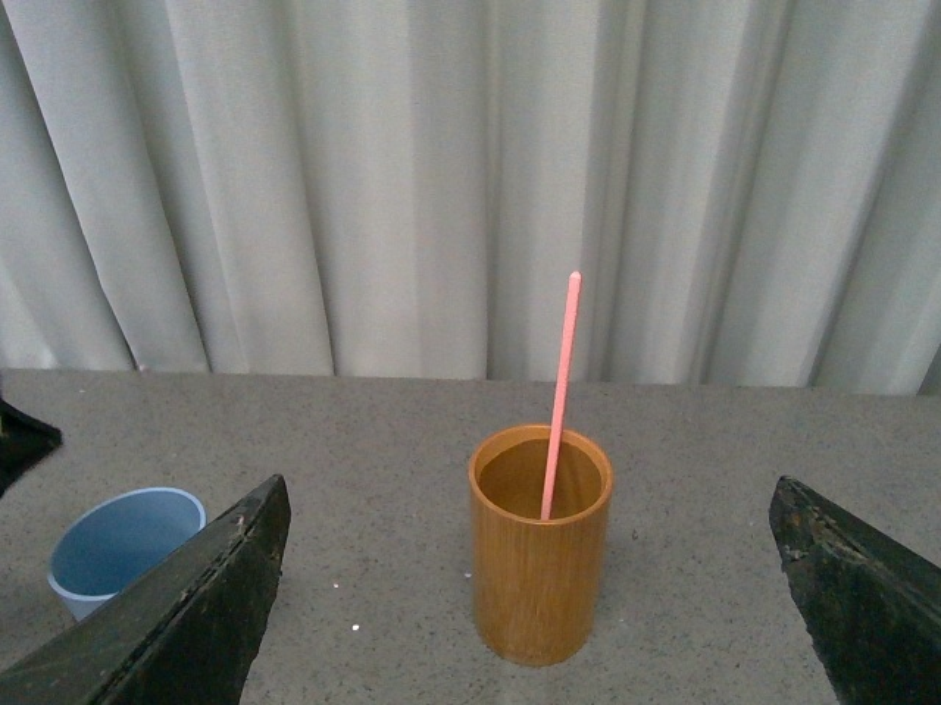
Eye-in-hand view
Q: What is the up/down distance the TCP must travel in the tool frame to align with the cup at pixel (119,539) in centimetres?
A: 19.8 centimeters down
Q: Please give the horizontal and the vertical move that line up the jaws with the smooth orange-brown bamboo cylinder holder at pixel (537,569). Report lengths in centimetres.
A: 2.7 centimeters right, 18.4 centimeters down
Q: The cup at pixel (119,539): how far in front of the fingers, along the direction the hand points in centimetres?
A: Around 17.0 centimeters
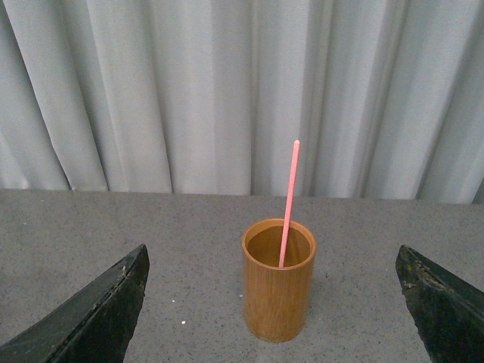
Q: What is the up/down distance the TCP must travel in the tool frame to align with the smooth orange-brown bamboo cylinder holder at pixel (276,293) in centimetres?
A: 18.5 centimeters down
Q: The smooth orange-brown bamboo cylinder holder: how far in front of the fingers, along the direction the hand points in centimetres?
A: Around 14.0 centimeters
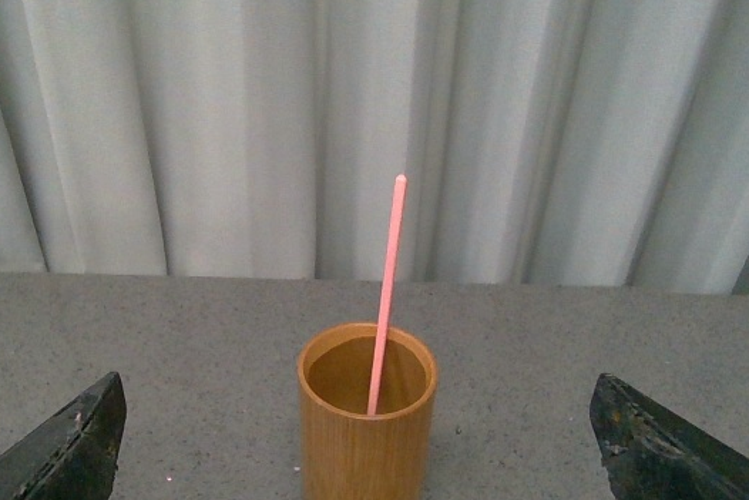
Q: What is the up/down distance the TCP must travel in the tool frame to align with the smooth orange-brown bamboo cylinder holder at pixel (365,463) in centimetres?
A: 18.4 centimeters down
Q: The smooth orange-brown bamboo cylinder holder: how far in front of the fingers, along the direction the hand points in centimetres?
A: Around 13.9 centimeters
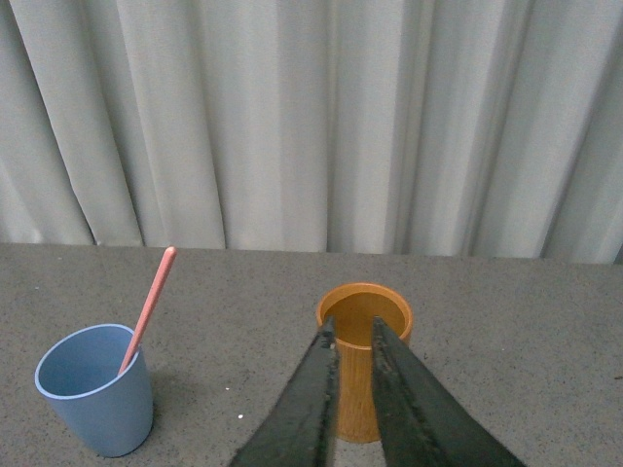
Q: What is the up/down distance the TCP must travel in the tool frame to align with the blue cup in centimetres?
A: 20.2 centimeters down
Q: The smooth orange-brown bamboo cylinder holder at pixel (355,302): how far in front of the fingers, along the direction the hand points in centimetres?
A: Around 21.0 centimeters
